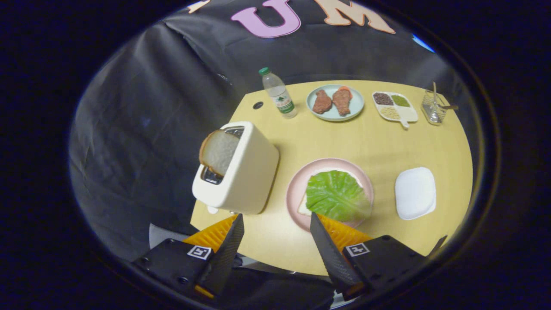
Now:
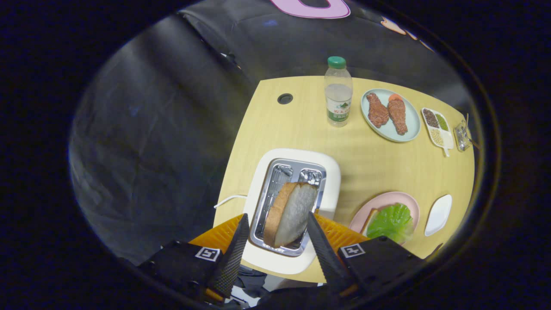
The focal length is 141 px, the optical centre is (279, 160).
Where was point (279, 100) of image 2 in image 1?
[254, 107]
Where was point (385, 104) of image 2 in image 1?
[330, 95]
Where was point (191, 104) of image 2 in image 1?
[193, 113]
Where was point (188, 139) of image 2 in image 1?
[189, 138]
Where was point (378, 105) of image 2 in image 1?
[323, 97]
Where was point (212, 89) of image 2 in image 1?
[208, 102]
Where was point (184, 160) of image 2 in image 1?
[184, 154]
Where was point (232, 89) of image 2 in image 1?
[224, 102]
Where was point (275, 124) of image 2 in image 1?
hidden
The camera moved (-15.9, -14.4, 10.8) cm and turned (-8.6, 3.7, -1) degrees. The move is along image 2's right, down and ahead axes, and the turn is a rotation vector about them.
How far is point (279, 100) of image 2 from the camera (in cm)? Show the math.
In image 1: (254, 107)
Lens distortion: too large to triangulate
Depth ≈ 48.6 cm
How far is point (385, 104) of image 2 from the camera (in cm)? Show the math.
In image 1: (330, 95)
Lens distortion: too large to triangulate
Depth ≈ 32.5 cm
